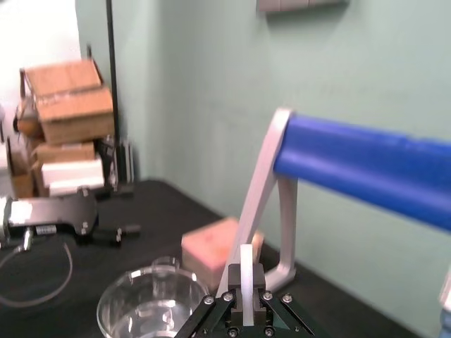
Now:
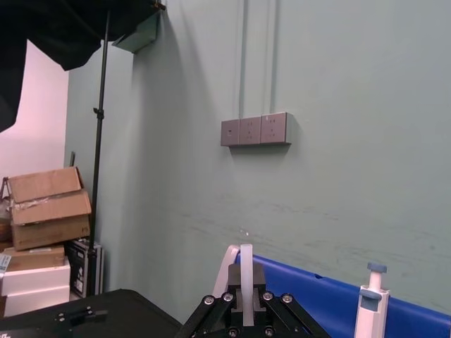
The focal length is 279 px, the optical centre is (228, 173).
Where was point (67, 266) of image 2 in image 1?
[98, 160]
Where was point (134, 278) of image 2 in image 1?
[163, 172]
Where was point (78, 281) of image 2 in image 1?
[111, 174]
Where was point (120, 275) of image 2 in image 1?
[150, 169]
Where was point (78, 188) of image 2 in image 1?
[98, 83]
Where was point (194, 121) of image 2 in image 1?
out of view
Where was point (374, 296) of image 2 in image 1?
out of view
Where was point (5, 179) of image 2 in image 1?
[22, 72]
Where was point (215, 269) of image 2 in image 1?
[247, 161]
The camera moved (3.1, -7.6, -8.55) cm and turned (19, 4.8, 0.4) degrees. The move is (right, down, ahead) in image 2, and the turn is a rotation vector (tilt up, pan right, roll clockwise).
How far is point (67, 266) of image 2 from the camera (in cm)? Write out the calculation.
In image 1: (98, 160)
Lens distortion: small
Corrected for the turn = (98, 160) rotated by (-19, -4.8, -0.4) degrees = (62, 258)
Parallax in y = 258 − 266 = -8 px, too small to triangulate
Depth ≈ 155.8 cm
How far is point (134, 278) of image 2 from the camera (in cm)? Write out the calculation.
In image 1: (163, 172)
Lens distortion: small
Corrected for the turn = (163, 172) rotated by (-19, -4.8, -0.4) degrees = (133, 270)
Parallax in y = 270 − 278 = -8 px, too small to triangulate
Depth ≈ 143.5 cm
